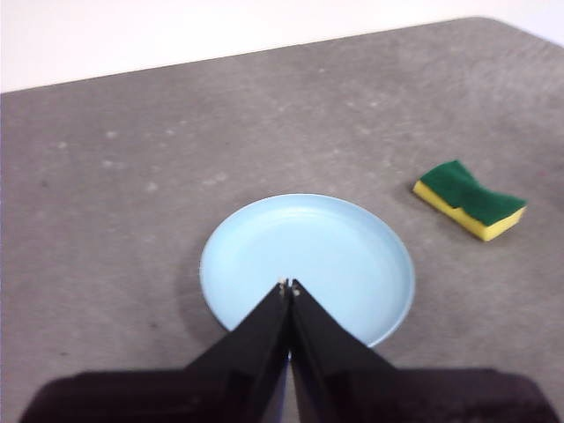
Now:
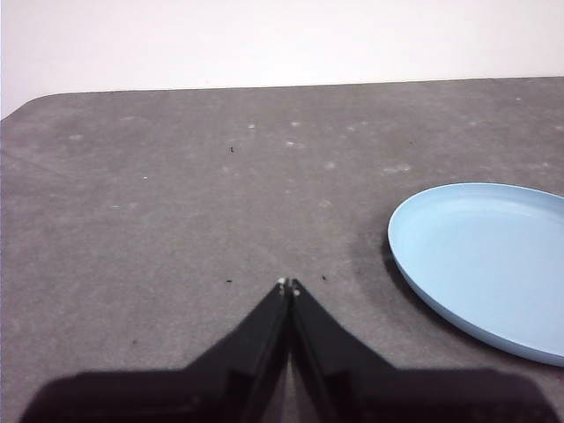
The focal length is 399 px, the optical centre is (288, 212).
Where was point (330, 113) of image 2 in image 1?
[147, 113]
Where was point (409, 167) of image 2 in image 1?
[225, 176]
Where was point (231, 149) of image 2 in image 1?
[43, 183]
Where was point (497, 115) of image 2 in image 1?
[302, 94]
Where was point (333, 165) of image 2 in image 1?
[155, 186]
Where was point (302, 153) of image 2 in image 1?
[122, 176]
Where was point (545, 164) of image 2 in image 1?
[336, 150]
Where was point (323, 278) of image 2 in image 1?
[152, 325]
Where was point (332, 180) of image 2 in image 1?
[155, 206]
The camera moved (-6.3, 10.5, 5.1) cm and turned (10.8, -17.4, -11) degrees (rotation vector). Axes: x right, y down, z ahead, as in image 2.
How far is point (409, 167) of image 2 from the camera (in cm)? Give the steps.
Match in image 1: (225, 176)
Lens distortion: small
Without the rotation = (225, 176) rotated by (-10.8, 17.4, 11) degrees = (347, 252)
Shift in y = 252 − 167 = 85 px
Pixels from centre = 252 − 212 = 40 px
Depth = (focal length × move down − pixels from centre × move ahead) / shift = (399 × 10.5 − 40 × 5.1) / 85 = (4189.5 − 204) / 85 = 3985.5 / 85 = 46.9 cm
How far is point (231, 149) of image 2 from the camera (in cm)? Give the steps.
Match in image 1: (43, 183)
Lens distortion: small
Without the rotation = (43, 183) rotated by (-10.8, 17.4, 11) degrees = (189, 228)
Shift in y = 228 − 149 = 79 px
Pixels from centre = 228 − 212 = 16 px
Depth = (focal length × move down − pixels from centre × move ahead) / shift = (399 × 10.5 − 16 × 5.1) / 79 = (4189.5 − 81.6) / 79 = 4107.9 / 79 = 52.0 cm
